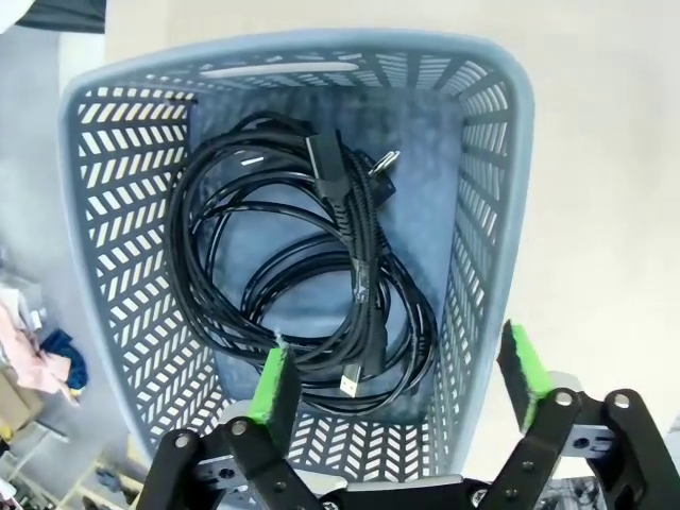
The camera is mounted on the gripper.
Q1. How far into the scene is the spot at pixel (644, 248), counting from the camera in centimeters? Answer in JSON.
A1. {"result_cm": 24.0}

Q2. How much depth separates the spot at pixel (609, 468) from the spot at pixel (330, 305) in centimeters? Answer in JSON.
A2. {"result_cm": 22.4}

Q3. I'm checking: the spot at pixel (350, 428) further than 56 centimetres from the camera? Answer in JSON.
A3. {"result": false}

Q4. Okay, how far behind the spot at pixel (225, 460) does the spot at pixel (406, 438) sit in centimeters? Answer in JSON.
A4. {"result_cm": 22.7}

